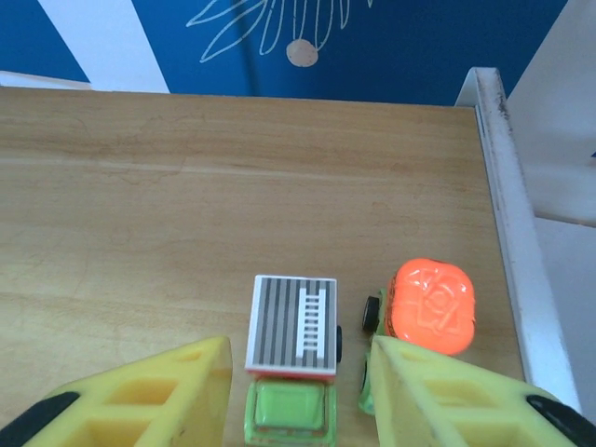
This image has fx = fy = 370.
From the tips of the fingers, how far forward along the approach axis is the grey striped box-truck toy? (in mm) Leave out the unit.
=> 13
